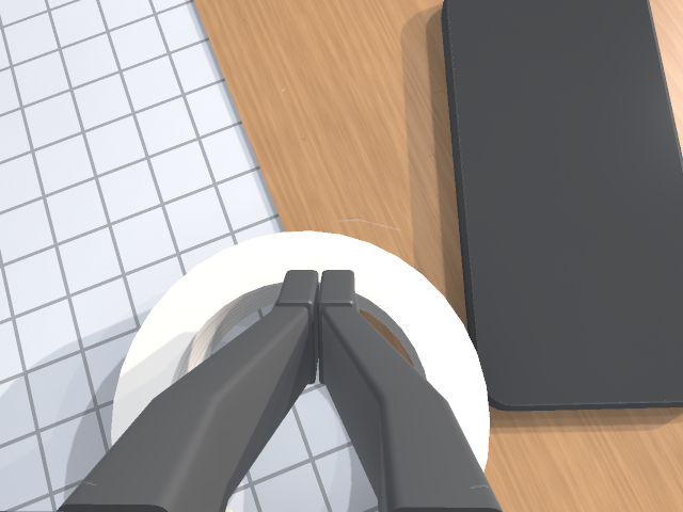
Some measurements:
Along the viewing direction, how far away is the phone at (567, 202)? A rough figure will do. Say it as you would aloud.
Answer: Nineteen centimetres.
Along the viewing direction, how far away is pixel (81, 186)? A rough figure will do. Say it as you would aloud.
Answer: Twenty-one centimetres.
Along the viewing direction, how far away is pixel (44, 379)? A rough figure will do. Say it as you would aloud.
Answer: Nineteen centimetres.
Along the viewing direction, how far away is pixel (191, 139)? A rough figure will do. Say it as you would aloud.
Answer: Twenty-one centimetres.
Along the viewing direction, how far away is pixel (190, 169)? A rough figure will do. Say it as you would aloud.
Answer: Twenty-one centimetres.
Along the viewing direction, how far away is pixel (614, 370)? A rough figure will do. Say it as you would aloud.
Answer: Seventeen centimetres.
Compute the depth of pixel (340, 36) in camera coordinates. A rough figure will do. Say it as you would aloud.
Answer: Twenty-two centimetres.
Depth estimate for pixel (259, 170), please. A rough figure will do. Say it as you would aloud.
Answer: Twenty-one centimetres.
